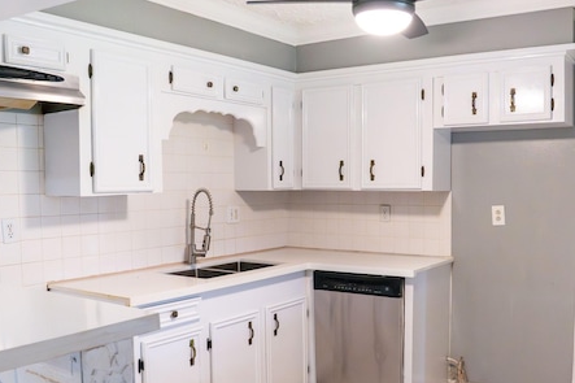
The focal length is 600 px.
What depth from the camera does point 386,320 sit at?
357 centimetres

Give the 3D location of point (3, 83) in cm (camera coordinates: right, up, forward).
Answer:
(-111, 42, 246)

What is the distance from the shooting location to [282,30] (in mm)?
4272

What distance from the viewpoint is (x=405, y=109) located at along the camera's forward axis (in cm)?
388

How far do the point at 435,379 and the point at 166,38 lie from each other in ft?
8.81

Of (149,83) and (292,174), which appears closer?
(149,83)

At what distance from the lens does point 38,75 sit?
103 inches

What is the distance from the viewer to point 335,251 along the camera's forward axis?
4.49 metres

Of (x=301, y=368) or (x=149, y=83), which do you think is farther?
(x=301, y=368)

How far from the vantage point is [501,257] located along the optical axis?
12.7 ft

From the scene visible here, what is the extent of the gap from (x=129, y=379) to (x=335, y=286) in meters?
2.55

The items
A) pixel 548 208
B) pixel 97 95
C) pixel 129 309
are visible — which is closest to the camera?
pixel 129 309

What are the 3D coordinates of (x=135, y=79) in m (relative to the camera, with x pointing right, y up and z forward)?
(-0.78, 0.57, 3.21)

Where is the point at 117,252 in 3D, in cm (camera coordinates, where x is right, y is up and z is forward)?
(-96, -35, 345)

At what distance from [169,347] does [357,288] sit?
1.26 metres

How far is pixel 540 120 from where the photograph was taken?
11.4ft

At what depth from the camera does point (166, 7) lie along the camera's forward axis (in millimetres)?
3469

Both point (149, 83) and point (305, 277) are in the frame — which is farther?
point (305, 277)

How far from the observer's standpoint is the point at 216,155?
163 inches

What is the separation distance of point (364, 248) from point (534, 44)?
5.94 feet

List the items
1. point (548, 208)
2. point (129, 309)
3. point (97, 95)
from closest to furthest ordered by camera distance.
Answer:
point (129, 309) → point (97, 95) → point (548, 208)

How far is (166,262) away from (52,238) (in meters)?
0.80

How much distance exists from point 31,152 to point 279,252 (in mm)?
1928
